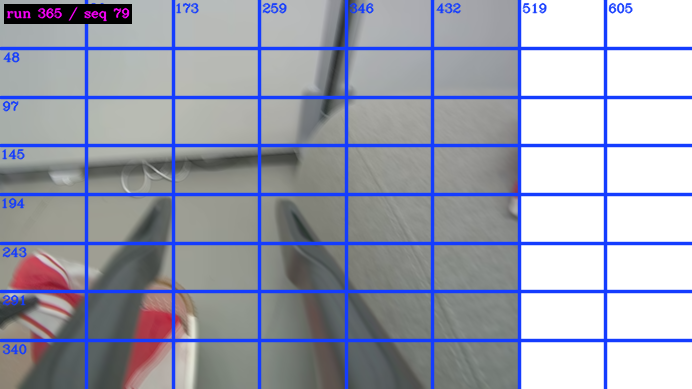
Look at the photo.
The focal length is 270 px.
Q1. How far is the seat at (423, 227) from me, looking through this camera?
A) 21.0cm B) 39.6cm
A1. A)

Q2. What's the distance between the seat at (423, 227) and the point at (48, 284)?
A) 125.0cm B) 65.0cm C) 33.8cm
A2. C)

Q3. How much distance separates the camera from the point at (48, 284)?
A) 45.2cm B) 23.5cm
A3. B)

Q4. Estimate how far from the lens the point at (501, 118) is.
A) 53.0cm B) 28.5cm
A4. B)

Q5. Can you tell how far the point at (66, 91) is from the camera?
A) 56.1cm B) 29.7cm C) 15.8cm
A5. A)

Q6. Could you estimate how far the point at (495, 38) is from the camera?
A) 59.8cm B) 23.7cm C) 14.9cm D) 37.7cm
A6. A)

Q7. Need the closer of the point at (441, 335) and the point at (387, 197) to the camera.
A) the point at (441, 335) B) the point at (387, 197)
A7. A)

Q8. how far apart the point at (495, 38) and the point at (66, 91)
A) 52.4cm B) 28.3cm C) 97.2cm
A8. C)

